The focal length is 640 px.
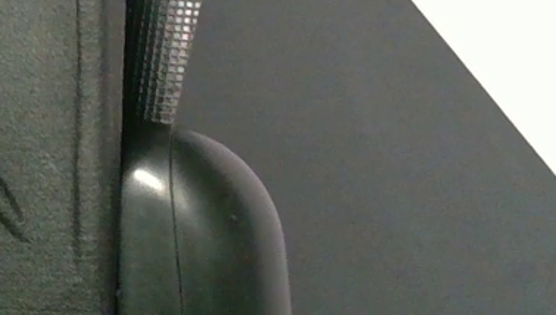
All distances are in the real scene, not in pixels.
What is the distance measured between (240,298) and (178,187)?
0.055 ft

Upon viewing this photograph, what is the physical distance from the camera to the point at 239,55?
544 millimetres

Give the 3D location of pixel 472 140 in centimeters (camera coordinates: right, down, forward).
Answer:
(17.9, -1.7, 64.7)

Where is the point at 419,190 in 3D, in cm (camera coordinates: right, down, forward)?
(11.4, 2.6, 56.7)

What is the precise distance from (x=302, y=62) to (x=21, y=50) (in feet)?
1.666

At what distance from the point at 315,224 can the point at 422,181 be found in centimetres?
13.3

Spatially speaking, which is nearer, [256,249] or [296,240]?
[256,249]

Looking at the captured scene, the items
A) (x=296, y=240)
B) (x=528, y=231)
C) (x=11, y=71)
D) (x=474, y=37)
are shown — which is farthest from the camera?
(x=474, y=37)

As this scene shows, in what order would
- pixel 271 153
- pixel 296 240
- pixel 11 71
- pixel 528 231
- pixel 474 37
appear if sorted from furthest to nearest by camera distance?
pixel 474 37 → pixel 528 231 → pixel 271 153 → pixel 296 240 → pixel 11 71

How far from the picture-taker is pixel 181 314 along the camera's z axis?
0.085 m

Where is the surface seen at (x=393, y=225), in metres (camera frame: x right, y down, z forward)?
(0.086, 0.052, 0.528)

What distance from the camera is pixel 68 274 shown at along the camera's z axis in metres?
0.081

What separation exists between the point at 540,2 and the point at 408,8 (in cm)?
12.8

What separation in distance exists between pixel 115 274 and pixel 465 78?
0.662 meters

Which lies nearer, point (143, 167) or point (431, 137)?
point (143, 167)

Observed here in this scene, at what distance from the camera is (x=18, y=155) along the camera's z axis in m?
0.081

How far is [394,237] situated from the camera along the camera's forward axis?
1.708 feet

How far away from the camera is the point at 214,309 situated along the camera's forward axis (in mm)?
86

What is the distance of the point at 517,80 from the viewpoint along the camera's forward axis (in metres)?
0.705

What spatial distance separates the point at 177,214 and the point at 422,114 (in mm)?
566

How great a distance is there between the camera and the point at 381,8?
70.4 cm

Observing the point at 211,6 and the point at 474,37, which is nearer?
the point at 211,6

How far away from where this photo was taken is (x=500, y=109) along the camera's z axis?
708 millimetres
